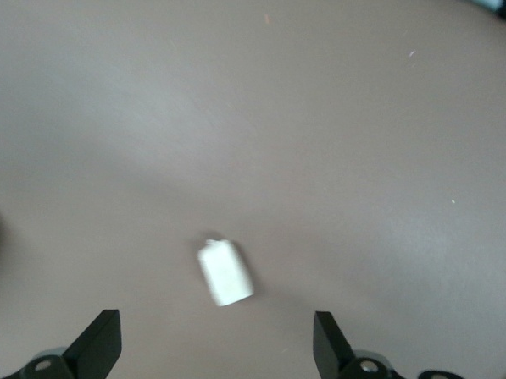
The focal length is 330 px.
Moving straight along its axis, the tool tip reaches the level of the bun after 19.9 centimeters.
